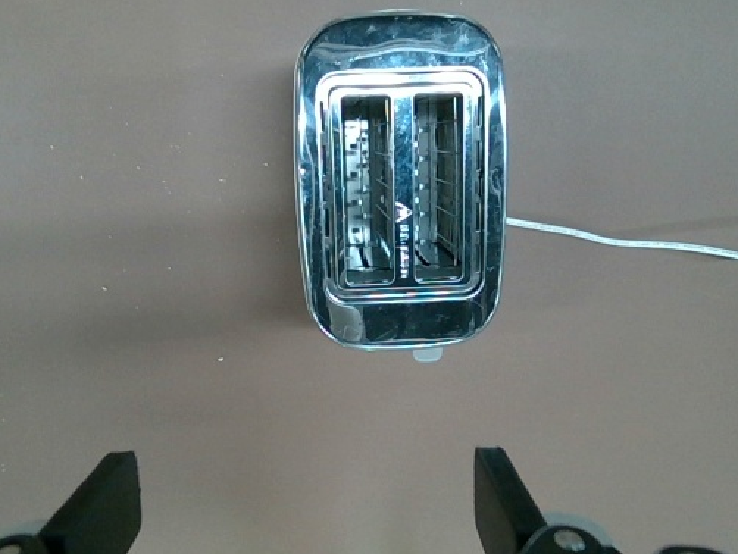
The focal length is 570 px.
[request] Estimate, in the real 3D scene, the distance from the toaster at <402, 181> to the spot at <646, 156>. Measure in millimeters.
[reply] 335 mm.
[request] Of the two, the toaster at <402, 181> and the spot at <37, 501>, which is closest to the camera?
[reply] The toaster at <402, 181>.
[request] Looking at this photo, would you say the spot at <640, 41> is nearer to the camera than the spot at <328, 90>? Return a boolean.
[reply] False
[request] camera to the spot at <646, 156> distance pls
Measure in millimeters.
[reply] 603 mm.
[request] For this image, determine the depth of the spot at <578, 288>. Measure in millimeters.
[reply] 632 mm.
